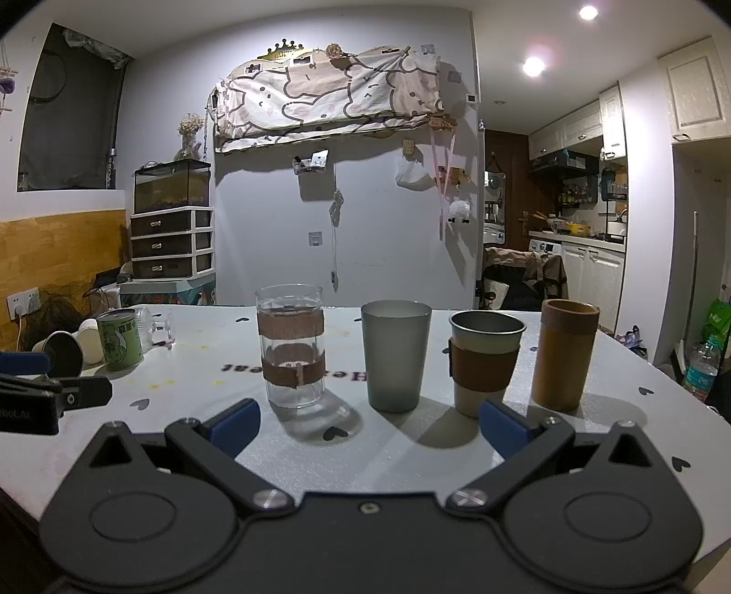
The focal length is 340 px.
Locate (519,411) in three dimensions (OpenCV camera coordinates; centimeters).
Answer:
(16.5, 10.6, 35.0)

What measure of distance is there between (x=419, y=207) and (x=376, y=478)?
1.159 m

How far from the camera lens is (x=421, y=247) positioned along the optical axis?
1.305 meters

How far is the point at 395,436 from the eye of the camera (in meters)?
0.319

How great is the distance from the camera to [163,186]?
1108mm

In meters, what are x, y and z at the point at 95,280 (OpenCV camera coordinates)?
(-1.215, -0.160, 1.117)

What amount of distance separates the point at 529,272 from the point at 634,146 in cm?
110.1

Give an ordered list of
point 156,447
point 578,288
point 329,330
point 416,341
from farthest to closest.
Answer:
point 578,288 → point 329,330 → point 416,341 → point 156,447

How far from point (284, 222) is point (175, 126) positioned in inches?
29.36

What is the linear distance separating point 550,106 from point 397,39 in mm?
1645

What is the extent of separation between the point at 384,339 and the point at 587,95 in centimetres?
245.9

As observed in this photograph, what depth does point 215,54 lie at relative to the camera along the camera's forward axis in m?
1.087

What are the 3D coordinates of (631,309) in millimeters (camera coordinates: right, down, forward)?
(1463, -47, 1521)

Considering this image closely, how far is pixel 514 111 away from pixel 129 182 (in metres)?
2.813

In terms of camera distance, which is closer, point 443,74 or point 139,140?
point 443,74

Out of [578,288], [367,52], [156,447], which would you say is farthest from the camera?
[578,288]

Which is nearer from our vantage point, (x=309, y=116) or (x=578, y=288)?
(x=309, y=116)

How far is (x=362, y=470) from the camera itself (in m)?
0.270

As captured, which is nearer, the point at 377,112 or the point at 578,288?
the point at 377,112

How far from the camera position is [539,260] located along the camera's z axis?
1349 millimetres

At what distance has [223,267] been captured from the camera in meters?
1.366

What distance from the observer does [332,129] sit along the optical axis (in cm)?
115.8

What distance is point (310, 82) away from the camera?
1.113 meters
